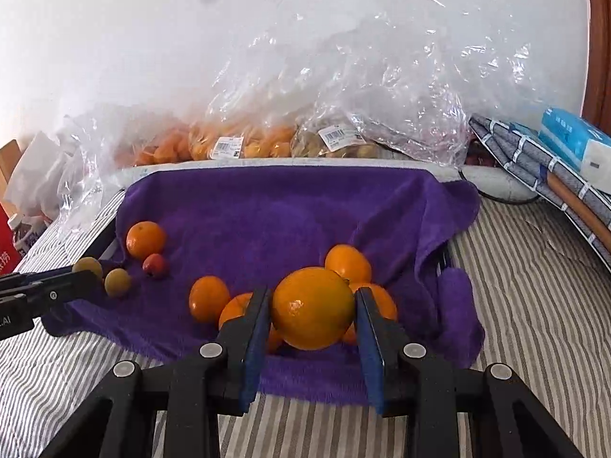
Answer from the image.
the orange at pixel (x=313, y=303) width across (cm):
3
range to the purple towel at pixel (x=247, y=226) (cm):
28
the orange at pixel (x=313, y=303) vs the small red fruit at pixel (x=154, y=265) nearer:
orange
